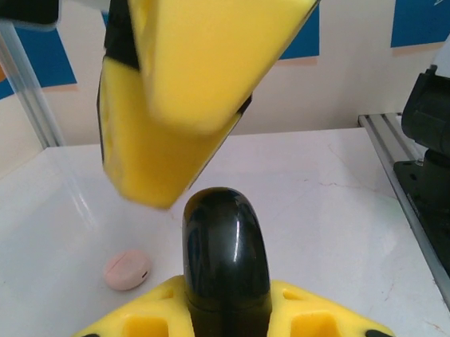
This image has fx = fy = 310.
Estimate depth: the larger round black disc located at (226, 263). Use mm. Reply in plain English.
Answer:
The larger round black disc located at (226, 263) has a depth from the camera of 68 mm.
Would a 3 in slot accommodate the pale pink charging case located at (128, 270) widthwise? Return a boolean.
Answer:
true
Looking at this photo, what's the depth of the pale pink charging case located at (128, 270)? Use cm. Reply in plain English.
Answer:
Measured from the camera, the pale pink charging case located at (128, 270) is 32.6 cm away.
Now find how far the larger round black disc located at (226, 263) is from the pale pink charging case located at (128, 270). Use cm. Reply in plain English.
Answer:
The vector from the pale pink charging case located at (128, 270) to the larger round black disc located at (226, 263) has a length of 28.8 cm.
